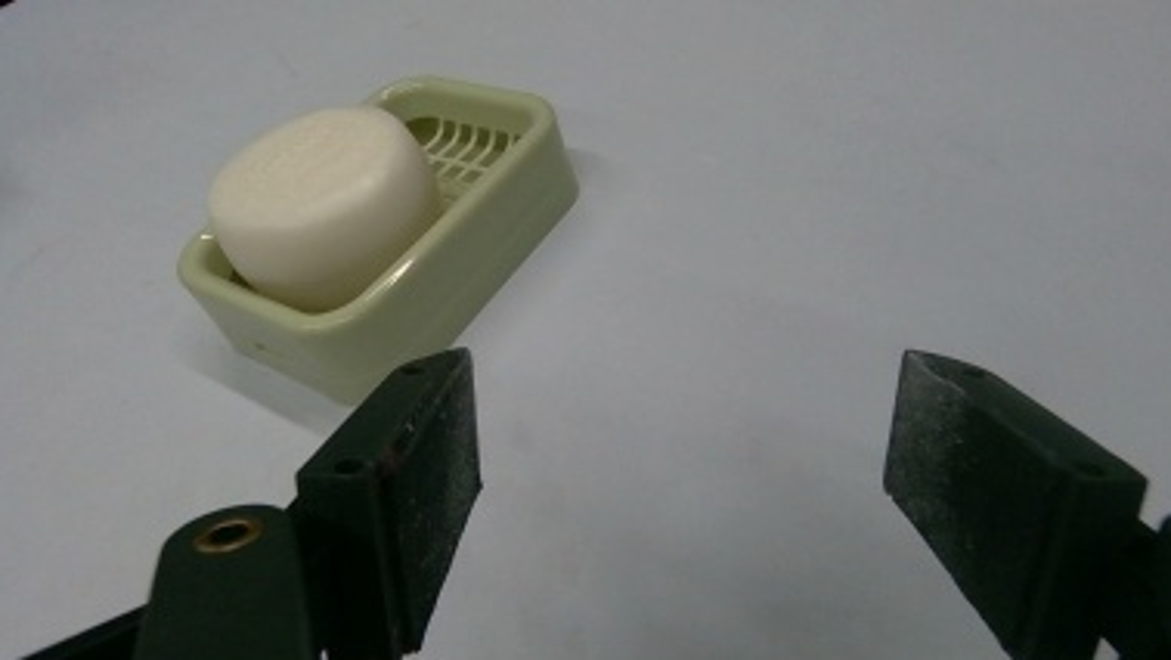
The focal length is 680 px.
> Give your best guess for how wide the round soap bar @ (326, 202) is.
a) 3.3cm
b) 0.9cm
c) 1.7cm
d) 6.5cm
d) 6.5cm
